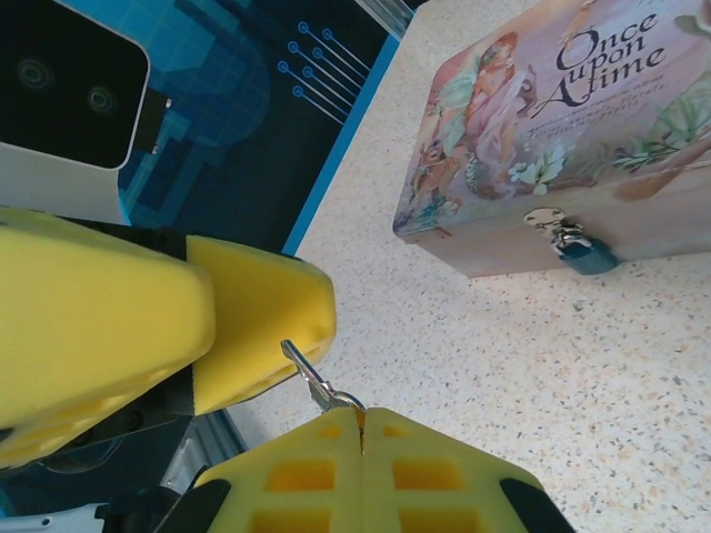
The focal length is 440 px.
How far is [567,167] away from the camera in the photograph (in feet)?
0.773

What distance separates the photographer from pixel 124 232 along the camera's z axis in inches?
5.41

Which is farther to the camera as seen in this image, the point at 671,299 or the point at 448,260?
the point at 448,260

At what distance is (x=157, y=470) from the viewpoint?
70.6 centimetres

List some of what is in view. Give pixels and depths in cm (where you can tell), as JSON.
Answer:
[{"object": "pink tin", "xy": [533, 133], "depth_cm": 26.6}, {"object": "key", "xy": [317, 383]}, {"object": "small blue padlock", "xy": [586, 255], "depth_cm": 25.9}]

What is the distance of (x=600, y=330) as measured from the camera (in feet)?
0.889

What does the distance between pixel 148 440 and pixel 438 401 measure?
1.811 feet

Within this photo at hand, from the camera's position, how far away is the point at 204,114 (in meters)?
0.657

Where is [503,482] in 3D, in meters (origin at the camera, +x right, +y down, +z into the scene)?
(0.021, 0.031, 0.062)

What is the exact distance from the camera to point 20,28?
115 mm

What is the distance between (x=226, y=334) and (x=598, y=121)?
0.728 feet

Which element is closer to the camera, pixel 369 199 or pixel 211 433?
pixel 369 199

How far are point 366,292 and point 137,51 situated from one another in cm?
36.8

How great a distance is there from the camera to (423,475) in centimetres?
7.3

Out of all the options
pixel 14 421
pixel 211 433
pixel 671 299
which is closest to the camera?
pixel 14 421

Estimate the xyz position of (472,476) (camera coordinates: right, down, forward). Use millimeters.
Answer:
(17, 31, 64)

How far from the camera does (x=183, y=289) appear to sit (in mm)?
75

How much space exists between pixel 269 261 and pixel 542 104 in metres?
0.228
